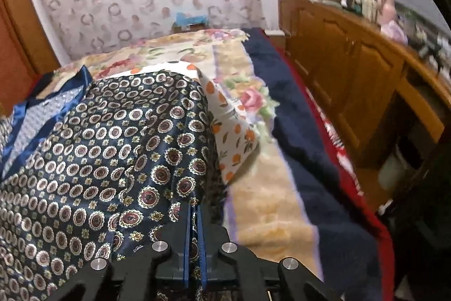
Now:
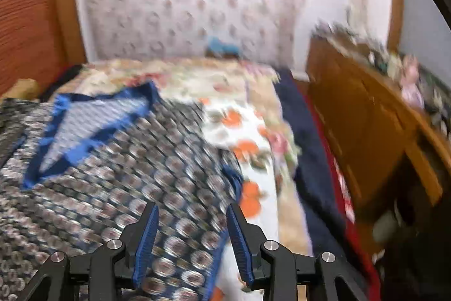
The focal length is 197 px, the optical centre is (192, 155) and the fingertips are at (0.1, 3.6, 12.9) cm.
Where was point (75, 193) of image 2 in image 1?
[20, 189]
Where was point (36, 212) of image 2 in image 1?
out of view
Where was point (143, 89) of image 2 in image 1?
[80, 76]
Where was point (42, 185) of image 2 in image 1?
out of view
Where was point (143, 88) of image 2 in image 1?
[80, 76]
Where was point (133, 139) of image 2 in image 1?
[67, 126]
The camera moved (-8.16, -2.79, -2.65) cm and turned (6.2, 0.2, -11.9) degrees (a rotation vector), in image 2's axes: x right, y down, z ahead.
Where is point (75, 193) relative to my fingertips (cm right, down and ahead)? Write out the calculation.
In image 1: (20, 189)
Lens distortion: too large to triangulate
Depth ~ 18.8 cm
Right of the camera ~ -13.0 cm
Down from the camera ~ 4.2 cm
Offset = (right, down, depth) - fingertips = (-13.0, 4.2, 18.8) - (0.1, 3.6, 12.9) = (-13.1, 0.6, 5.9) cm
Is that point where the fingertips would close? no
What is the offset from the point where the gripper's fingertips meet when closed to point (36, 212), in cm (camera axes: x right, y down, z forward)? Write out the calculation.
In image 1: out of view, so can't triangulate
Depth ~ 16.6 cm
Right of the camera ~ -18.0 cm
Down from the camera ~ 6.5 cm
Offset = (right, down, depth) - fingertips = (-18.0, 6.5, 16.6) - (0.1, 3.6, 12.9) = (-18.1, 2.9, 3.7) cm
Is that point where the fingertips would close? no
